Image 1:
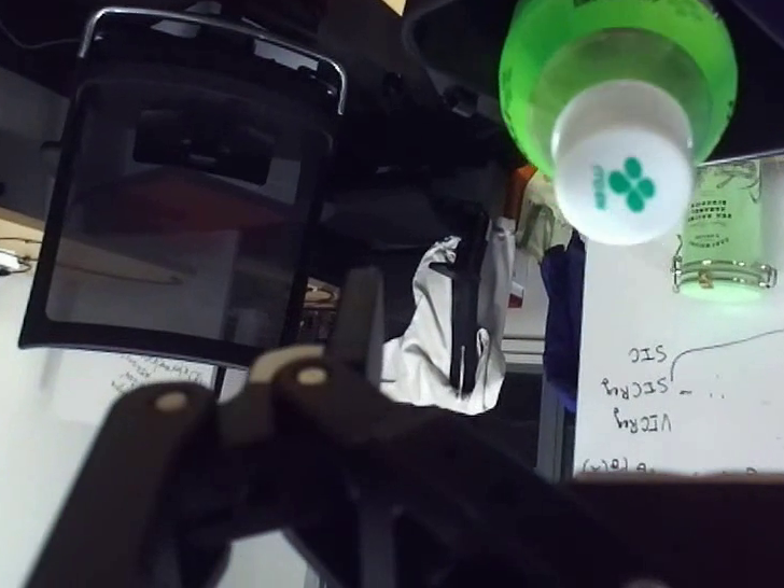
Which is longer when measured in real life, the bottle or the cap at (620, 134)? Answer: the bottle
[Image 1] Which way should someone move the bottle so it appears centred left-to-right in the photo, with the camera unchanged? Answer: left
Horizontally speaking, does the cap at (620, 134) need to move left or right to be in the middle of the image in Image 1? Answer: left
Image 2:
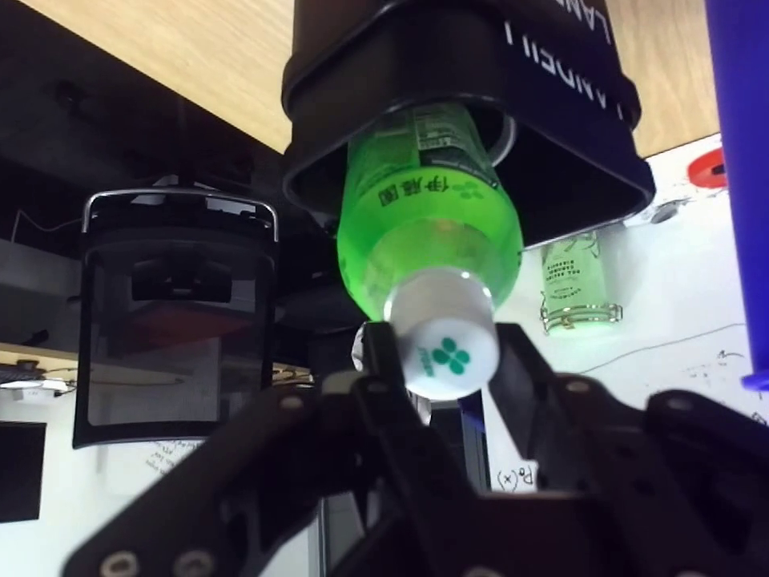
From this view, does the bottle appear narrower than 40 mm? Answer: no
